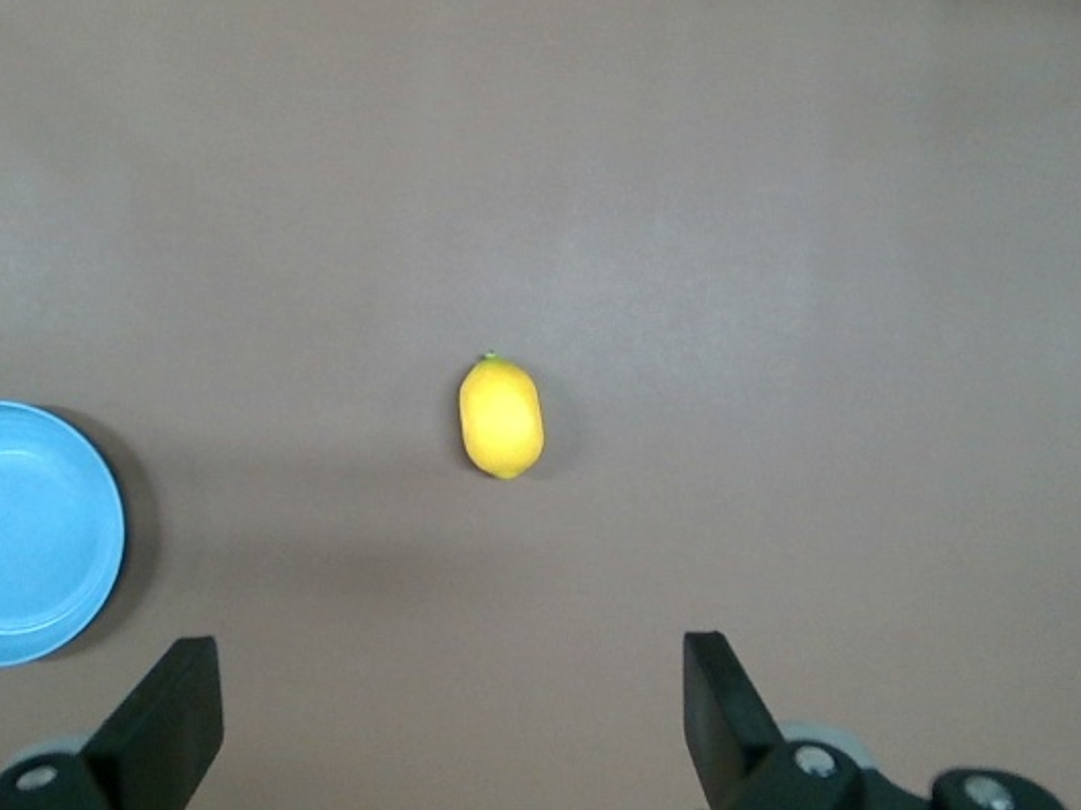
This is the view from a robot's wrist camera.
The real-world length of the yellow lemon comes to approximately 0.084 meters.
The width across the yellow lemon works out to 0.057 meters.
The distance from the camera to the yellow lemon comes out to 0.550 meters.
